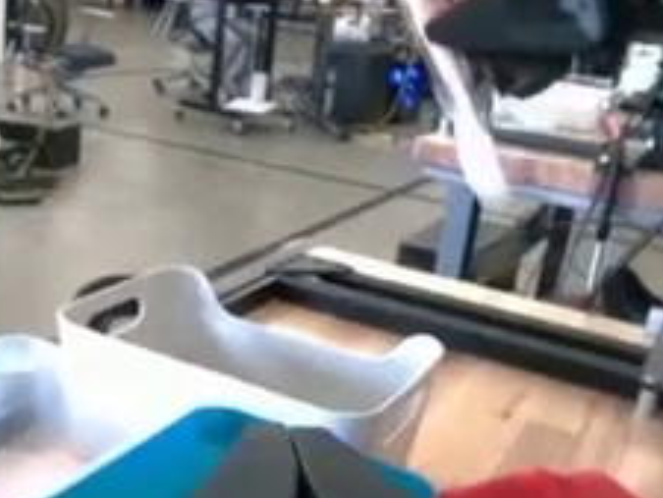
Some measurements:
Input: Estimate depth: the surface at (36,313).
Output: 295.7 centimetres
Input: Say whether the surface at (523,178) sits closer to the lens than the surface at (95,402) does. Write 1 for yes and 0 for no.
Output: 0
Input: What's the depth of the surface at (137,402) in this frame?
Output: 50.2 centimetres
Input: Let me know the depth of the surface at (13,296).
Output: 306.8 centimetres
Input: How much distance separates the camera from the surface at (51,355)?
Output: 51.9 centimetres
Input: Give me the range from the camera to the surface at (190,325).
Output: 62.3 centimetres
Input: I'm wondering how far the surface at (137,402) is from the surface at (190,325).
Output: 12.6 centimetres
